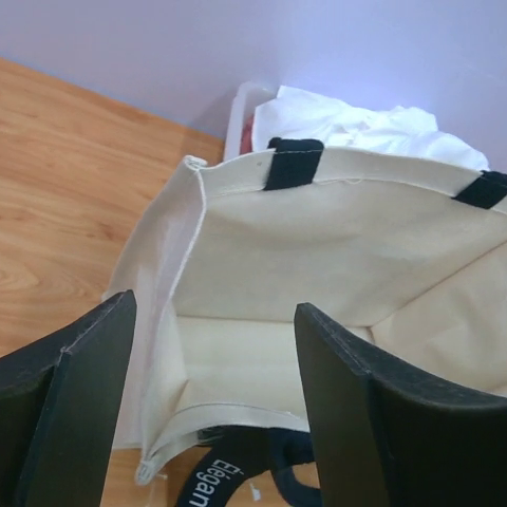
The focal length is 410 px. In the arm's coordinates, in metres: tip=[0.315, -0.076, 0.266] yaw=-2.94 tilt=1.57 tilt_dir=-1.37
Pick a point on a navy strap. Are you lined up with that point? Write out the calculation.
Navy strap: at (244, 453)
Spot straight below the gripper: (104, 467)
Error right in the image ≈ 0.074 m
Error up in the image ≈ -0.008 m (measured parallel to the ground, though from here the point appears above the landing spot)
Image right, in the arm's axes = (cos(yaw), sin(yaw)) = (cos(-2.94), sin(-2.94)) = (-0.980, -0.200)
Image up, in the arm's axes = (-sin(yaw), cos(yaw)) = (0.200, -0.980)
Move = error right · image right + error up · image up = 0.074 · (-0.980, -0.200) + (-0.008) · (0.200, -0.980) = (-0.074, -0.007) m
New position = tip + move = (0.315, -0.076) + (-0.074, -0.007) = (0.241, -0.083) m
Length of the move = √((-0.074)² + (-0.007)²) = 0.074 m
Lined up (within 0.02 m)? 0.074 ≥ 0.02, so no
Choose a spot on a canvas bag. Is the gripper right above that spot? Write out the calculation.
Canvas bag: at (404, 245)
Spot straight below the gripper: (104, 467)
Error right in the image ≈ 0.218 m
Error up in the image ≈ 0.176 m
Image right, in the arm's axes = (cos(yaw), sin(yaw)) = (cos(-2.94), sin(-2.94)) = (-0.980, -0.200)
Image up, in the arm's axes = (-sin(yaw), cos(yaw)) = (0.200, -0.980)
Move = error right · image right + error up · image up = 0.218 · (-0.980, -0.200) + 0.176 · (0.200, -0.980) = (-0.178, -0.216) m
New position = tip + move = (0.315, -0.076) + (-0.178, -0.216) = (0.137, -0.292) m
Length of the move = √((-0.178)² + (-0.216)²) = 0.280 m
Lined up (within 0.02 m)? 0.280 ≥ 0.02, so no
